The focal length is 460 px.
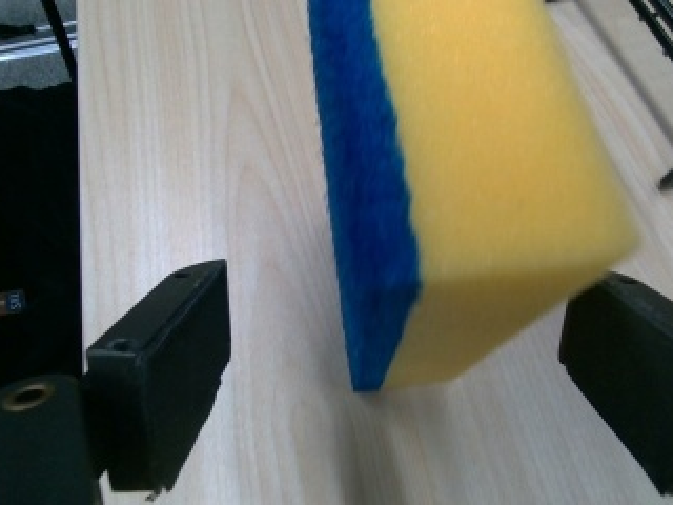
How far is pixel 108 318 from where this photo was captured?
0.17 m

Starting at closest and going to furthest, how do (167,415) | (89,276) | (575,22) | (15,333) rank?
(167,415) < (89,276) < (575,22) < (15,333)

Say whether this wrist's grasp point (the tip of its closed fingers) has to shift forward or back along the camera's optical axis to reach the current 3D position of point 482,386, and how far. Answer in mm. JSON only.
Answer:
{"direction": "forward", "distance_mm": 37}

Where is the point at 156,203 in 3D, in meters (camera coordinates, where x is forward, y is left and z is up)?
(0.183, 0.071, 0.020)

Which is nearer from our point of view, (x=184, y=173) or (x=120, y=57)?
(x=184, y=173)

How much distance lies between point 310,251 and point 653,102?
0.16 meters

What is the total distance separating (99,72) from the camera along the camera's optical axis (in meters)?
0.21

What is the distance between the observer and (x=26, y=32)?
1197 mm

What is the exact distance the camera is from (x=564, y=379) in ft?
0.49

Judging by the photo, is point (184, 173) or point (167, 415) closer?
point (167, 415)

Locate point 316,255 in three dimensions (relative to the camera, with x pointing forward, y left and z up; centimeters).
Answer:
(17.1, 0.7, -0.1)

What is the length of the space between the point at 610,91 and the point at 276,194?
14.8 centimetres

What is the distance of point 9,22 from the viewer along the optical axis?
1.21 m

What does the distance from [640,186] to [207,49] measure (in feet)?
0.64

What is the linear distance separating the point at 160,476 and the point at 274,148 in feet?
0.47

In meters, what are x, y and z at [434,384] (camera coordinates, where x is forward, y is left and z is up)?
(0.150, -0.032, -0.043)

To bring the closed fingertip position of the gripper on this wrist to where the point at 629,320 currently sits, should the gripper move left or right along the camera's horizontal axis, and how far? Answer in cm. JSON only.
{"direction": "right", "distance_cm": 3.8}

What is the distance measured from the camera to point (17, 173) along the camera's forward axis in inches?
11.85

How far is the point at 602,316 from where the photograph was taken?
0.08 m

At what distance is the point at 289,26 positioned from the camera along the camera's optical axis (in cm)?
21.5

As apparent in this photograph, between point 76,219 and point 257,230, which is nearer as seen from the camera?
point 257,230

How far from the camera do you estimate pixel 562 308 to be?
15.7 centimetres

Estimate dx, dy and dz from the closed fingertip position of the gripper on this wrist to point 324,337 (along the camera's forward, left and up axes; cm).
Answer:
(4.7, 1.6, -2.3)

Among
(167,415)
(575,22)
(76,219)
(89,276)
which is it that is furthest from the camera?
(76,219)

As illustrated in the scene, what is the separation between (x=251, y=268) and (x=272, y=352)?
32 mm

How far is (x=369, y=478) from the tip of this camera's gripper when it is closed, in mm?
70
